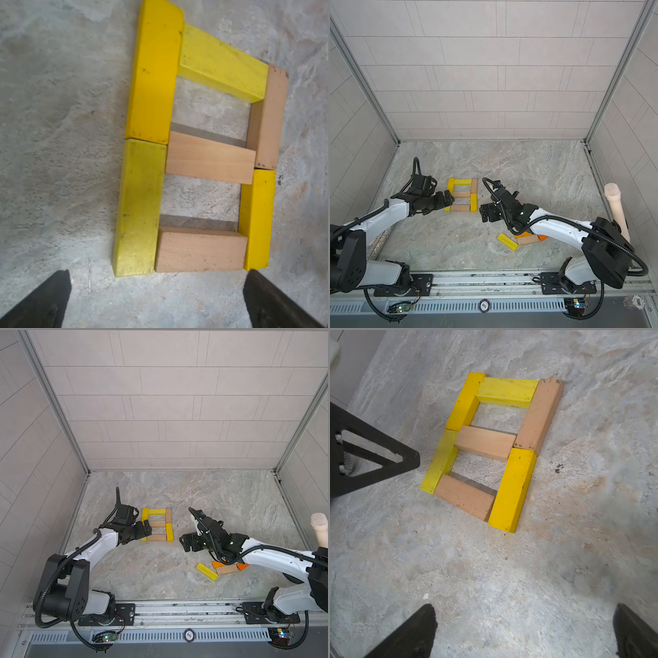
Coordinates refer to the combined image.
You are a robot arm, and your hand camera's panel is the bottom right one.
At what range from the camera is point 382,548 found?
0.310 meters

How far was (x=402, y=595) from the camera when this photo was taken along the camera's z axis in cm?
26.5

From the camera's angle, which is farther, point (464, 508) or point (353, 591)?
point (353, 591)

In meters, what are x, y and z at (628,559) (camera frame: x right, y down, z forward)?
(0.121, 0.055, 0.151)

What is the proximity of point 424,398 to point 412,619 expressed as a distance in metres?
0.366

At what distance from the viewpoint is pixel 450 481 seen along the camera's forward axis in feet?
0.869

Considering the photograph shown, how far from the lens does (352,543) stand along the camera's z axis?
34.7cm

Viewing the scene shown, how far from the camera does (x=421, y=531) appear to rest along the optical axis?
0.283m

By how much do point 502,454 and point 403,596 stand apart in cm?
21.6

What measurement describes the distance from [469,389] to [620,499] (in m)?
0.251

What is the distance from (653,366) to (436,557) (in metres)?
0.327

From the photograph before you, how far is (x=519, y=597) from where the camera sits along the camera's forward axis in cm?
19.0

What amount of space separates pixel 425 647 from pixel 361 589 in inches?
11.05

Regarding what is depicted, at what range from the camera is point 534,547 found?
197 millimetres

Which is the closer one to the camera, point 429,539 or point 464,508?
point 464,508

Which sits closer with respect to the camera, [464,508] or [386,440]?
[386,440]

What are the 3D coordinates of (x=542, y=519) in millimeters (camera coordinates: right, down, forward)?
(54, 26, 202)

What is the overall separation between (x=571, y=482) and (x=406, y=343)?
0.476 m

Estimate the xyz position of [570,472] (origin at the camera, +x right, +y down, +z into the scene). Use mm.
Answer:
(85, -22, 201)

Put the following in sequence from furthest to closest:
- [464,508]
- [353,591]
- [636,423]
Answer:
1. [353,591]
2. [464,508]
3. [636,423]

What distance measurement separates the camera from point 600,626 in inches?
5.84

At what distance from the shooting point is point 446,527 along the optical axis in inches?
10.41

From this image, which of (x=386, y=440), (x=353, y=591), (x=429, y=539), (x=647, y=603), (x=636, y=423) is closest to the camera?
(x=647, y=603)
